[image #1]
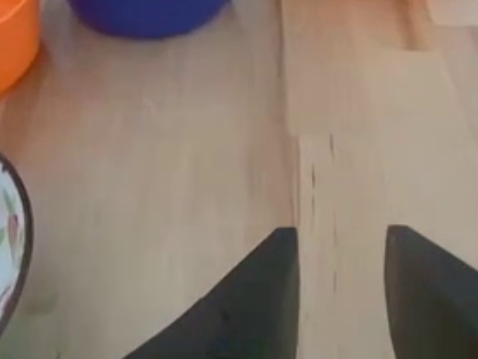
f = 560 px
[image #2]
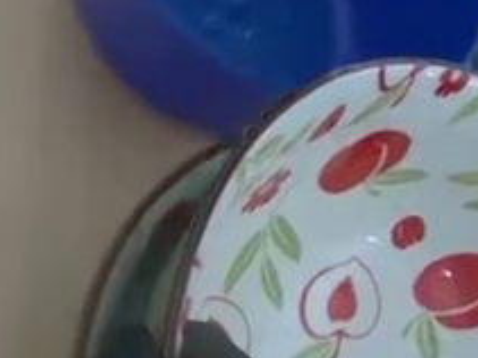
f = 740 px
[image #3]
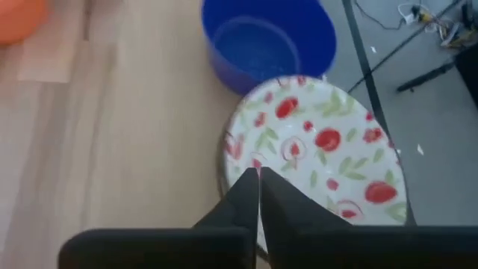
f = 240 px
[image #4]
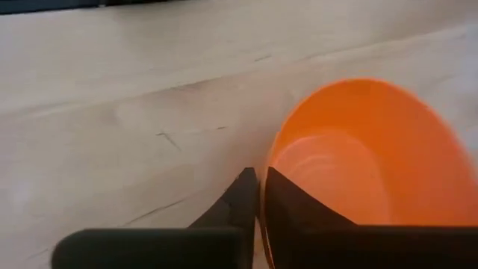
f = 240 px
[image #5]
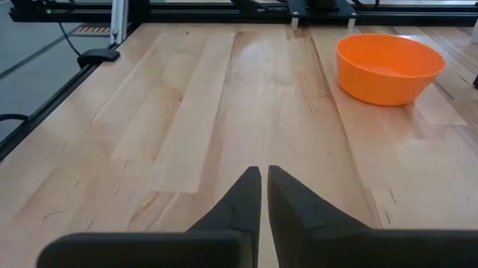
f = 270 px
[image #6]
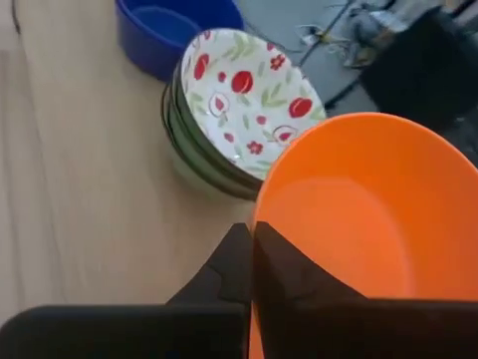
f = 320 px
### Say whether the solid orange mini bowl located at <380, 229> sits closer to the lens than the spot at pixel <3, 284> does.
Yes

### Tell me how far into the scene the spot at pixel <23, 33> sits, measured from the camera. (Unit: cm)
24.7 cm

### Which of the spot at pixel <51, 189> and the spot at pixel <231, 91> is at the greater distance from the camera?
The spot at pixel <231, 91>

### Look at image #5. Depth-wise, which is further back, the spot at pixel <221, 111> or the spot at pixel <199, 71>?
The spot at pixel <199, 71>

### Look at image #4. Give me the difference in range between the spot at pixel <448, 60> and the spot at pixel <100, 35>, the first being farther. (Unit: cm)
8.9 cm

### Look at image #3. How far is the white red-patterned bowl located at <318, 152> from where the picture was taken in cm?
17.9 cm

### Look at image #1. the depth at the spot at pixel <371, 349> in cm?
20.4 cm

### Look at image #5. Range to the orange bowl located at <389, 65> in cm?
35.8 cm

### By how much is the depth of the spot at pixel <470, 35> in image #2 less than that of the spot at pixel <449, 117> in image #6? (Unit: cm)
191.9 cm

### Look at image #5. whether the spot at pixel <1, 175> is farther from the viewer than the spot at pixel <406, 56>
No

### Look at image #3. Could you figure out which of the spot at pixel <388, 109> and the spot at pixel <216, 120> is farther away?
The spot at pixel <388, 109>

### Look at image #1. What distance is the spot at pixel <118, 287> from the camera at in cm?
22.2 cm

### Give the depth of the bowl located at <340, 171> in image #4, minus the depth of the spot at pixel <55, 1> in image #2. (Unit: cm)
-5.8 cm

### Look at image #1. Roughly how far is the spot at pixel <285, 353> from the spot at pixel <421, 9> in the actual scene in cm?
30.4 cm

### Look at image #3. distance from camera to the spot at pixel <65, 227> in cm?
19.1 cm

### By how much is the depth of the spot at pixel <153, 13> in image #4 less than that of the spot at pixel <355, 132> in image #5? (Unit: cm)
12.7 cm

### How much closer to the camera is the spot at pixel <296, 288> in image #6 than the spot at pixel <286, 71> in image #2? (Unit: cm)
17.0 cm

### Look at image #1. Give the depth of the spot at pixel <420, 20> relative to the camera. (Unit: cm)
32.6 cm

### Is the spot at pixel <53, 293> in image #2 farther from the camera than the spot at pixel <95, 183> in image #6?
No

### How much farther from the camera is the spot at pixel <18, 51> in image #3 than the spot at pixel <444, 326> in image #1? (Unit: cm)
15.2 cm

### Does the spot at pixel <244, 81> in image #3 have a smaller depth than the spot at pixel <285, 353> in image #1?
No

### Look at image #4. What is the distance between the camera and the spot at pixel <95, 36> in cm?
13.1 cm

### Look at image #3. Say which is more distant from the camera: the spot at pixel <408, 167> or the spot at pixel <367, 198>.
The spot at pixel <408, 167>

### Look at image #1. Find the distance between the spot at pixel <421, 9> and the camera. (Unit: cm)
33.3 cm

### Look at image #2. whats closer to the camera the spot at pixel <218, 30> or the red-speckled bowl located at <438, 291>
The red-speckled bowl located at <438, 291>

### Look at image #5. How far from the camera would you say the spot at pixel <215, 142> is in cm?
26.3 cm

